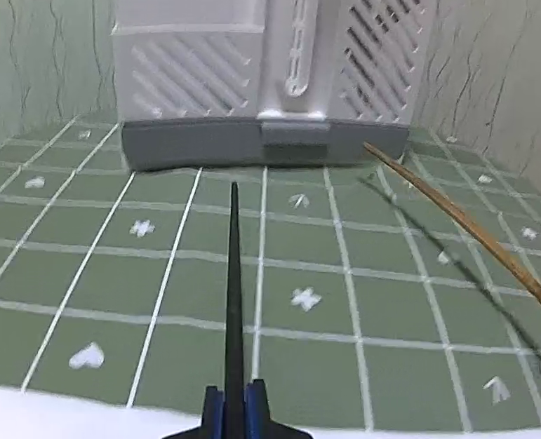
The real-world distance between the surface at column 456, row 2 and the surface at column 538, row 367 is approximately 68.6 centimetres.
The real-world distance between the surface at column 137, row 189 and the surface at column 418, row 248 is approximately 19.3 centimetres.
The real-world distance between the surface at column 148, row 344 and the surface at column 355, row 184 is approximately 21.0 centimetres.
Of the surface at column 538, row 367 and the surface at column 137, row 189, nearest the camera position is the surface at column 538, row 367.
